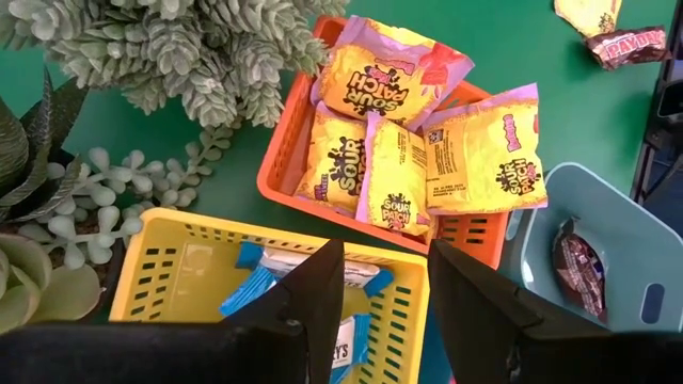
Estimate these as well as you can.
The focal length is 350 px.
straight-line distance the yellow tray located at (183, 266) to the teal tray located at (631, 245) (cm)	35.0
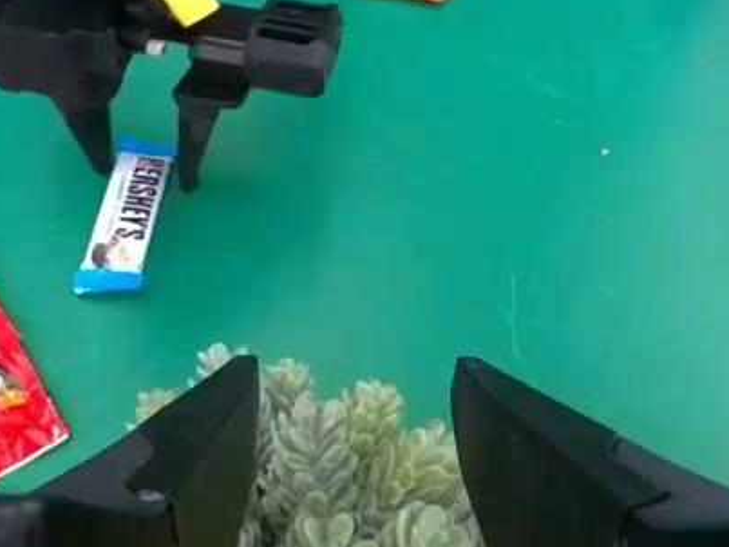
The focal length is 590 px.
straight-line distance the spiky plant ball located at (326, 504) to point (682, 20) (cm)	41.2
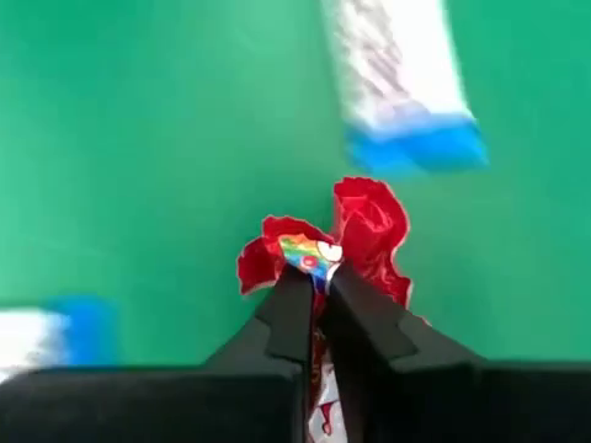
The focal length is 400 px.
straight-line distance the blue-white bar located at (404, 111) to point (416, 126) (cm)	0.6
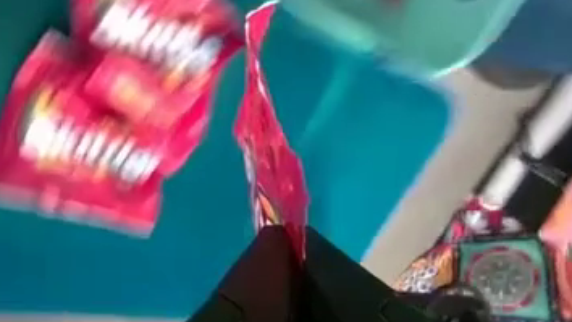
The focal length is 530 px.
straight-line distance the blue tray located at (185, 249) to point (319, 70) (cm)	11.0
